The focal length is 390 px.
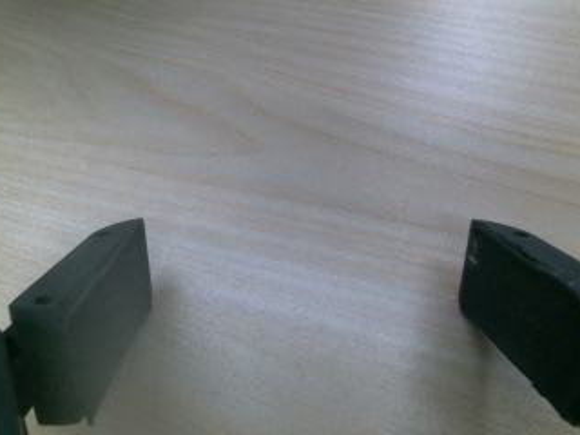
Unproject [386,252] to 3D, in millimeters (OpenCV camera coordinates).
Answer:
(27, 10, 110)

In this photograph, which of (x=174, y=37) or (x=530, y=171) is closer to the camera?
(x=530, y=171)

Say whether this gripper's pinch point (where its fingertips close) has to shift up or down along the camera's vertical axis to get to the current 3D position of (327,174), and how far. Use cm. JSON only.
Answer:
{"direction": "up", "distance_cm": 2.2}

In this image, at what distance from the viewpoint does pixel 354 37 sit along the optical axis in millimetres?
151

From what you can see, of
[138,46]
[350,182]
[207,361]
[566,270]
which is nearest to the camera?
[566,270]

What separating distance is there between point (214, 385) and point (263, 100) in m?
0.09

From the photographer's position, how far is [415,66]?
0.14 m

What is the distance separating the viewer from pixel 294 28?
5.99 inches

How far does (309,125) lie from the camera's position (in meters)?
0.13

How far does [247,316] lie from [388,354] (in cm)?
3.6

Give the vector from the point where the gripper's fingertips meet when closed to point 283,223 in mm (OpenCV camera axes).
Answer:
(-5, -7, 0)

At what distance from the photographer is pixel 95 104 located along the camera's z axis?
0.13m

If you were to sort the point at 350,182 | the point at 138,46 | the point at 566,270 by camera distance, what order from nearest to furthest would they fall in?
1. the point at 566,270
2. the point at 350,182
3. the point at 138,46

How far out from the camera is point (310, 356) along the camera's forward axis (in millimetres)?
96

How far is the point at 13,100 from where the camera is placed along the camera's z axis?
129mm

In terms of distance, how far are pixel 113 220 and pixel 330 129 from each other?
0.239 feet

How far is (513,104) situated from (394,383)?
0.10 metres

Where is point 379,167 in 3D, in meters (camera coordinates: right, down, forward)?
(0.028, -0.015, 0.123)

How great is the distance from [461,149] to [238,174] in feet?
0.23

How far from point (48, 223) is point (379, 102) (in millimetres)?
111

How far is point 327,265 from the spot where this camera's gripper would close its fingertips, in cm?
1.0

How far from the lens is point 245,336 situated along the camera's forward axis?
97mm

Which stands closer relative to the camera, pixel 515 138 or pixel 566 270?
pixel 566 270

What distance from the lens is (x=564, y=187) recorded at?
12.3cm

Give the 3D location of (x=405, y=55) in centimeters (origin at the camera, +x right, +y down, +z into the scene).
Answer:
(4.2, -6.0, 14.7)

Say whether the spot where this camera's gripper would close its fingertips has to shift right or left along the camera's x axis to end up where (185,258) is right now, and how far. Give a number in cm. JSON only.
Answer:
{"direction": "left", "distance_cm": 3.2}

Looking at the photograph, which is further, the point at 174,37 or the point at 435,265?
the point at 174,37
